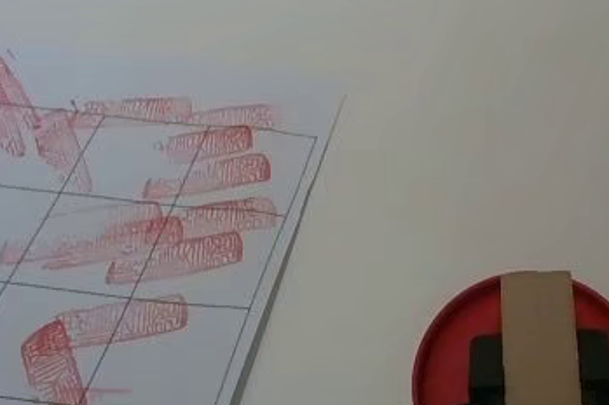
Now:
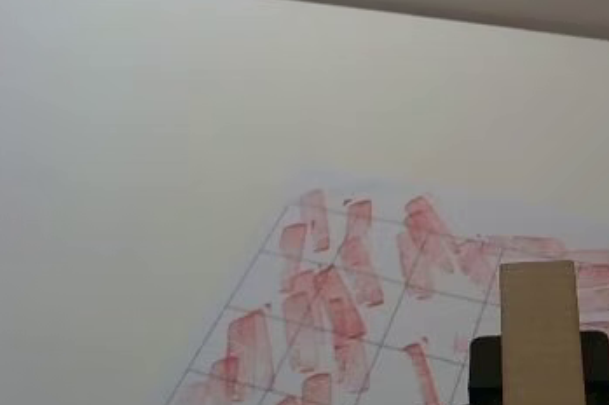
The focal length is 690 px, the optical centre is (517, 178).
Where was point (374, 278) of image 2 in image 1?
out of view
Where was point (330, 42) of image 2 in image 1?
out of view
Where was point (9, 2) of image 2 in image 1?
out of view
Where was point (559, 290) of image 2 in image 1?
moved
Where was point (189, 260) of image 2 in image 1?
out of view
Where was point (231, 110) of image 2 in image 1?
out of view
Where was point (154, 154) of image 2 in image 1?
out of view
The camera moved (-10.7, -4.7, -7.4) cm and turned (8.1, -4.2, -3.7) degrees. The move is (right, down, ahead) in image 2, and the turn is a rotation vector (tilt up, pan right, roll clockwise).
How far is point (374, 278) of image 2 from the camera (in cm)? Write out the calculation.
Match in image 1: out of view, so can't triangulate
Estimated depth ≈ 32.8 cm
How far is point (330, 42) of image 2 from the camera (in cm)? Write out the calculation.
Match in image 1: out of view, so can't triangulate
Estimated depth ≈ 43.1 cm
